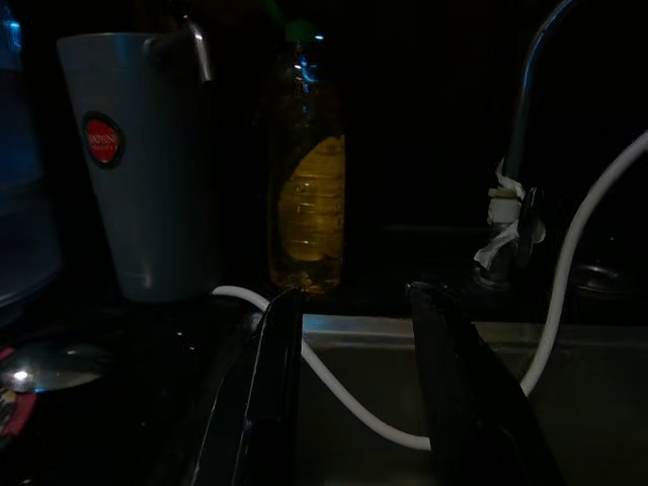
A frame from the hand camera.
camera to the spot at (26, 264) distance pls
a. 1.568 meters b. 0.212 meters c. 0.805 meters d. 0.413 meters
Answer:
d
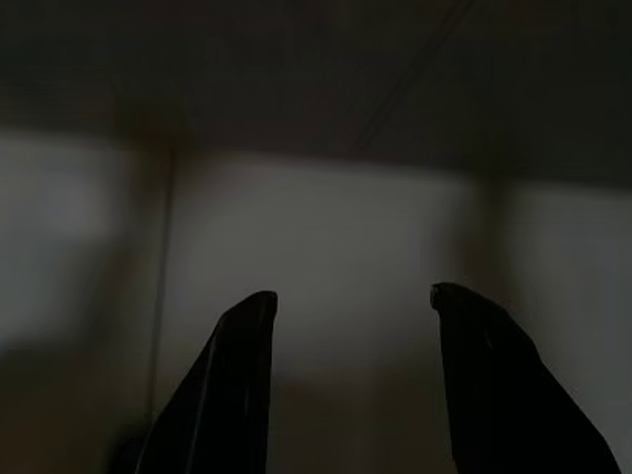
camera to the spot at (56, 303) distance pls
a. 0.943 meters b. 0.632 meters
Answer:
b
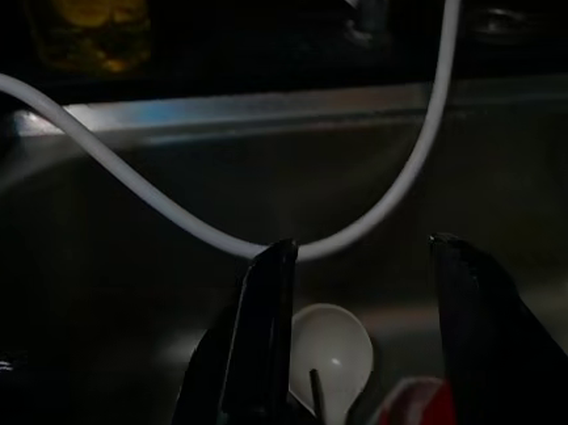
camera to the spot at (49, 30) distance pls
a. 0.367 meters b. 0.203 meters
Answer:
a
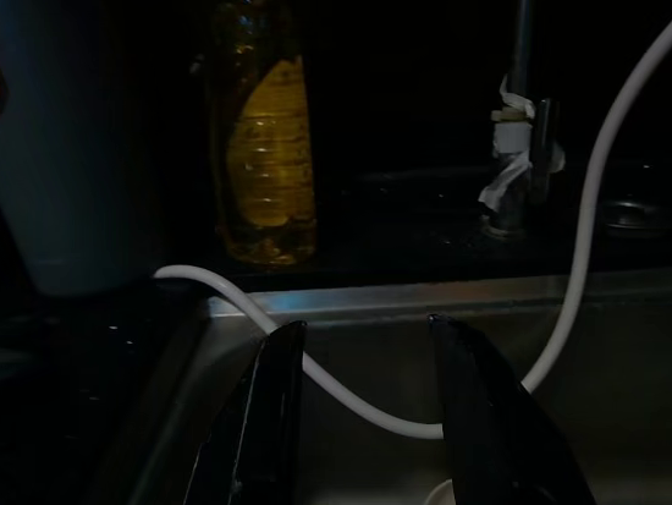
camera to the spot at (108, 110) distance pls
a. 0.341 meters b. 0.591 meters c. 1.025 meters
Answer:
a
